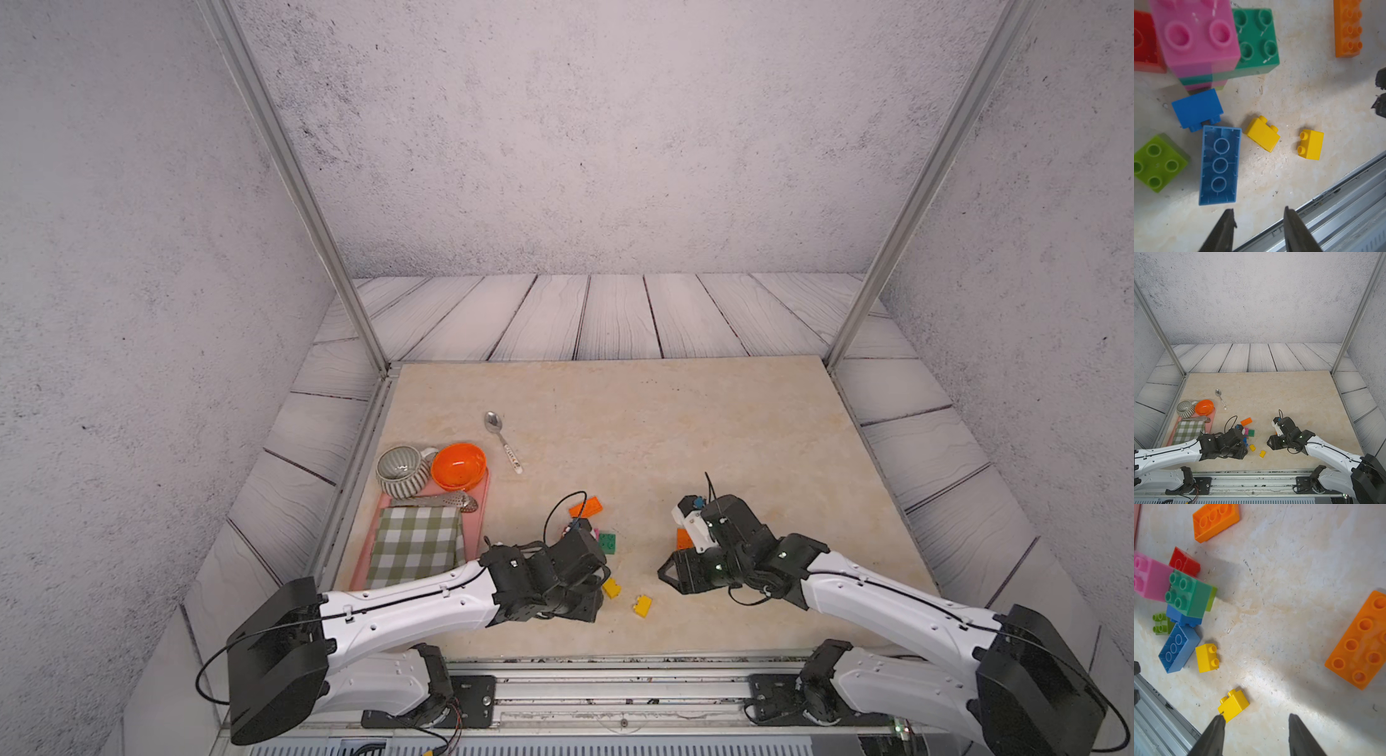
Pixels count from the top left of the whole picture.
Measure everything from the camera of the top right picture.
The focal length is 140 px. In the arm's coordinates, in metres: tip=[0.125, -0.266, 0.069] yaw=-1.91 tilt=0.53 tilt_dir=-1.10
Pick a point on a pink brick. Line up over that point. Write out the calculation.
Pink brick: pixel (1195, 36)
Spot straight below the gripper: (1235, 180)
Error right in the picture ≈ -0.034 m
Error up in the picture ≈ 0.091 m
Picture right, in the arm's axes = (cos(yaw), sin(yaw)) = (cos(-1.91), sin(-1.91)) = (-0.333, -0.943)
Picture up, in the arm's axes = (-sin(yaw), cos(yaw)) = (0.943, -0.333)
Move = error right × picture right + error up × picture up = -0.034 × (-0.333, -0.943) + 0.091 × (0.943, -0.333) = (0.097, 0.002) m
New position = tip + move = (0.125, -0.266) + (0.097, 0.002) = (0.222, -0.264) m
Distance to move = √(0.097² + 0.002²) = 0.097 m
Lined up already (within 0.02 m)? 0.097 ≥ 0.02, so no
